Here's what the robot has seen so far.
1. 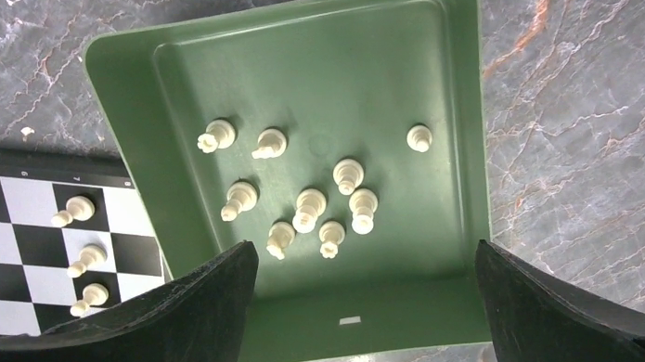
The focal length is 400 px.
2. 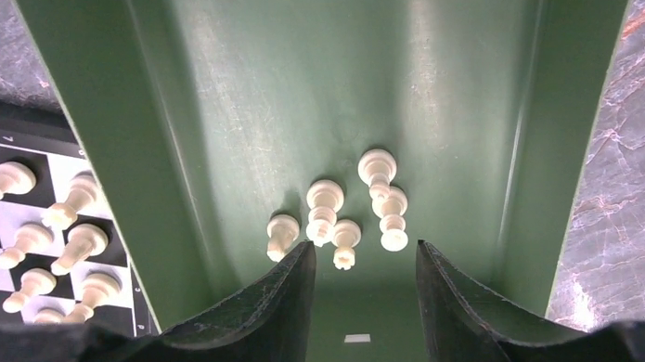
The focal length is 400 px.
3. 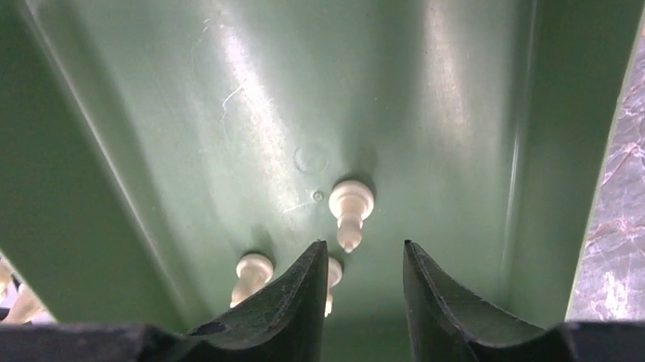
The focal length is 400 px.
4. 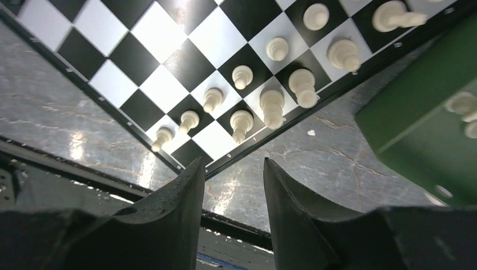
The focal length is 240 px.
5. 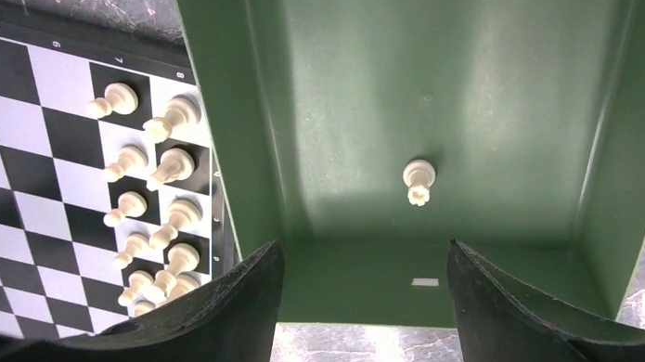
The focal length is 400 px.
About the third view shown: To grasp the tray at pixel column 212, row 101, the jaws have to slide left.
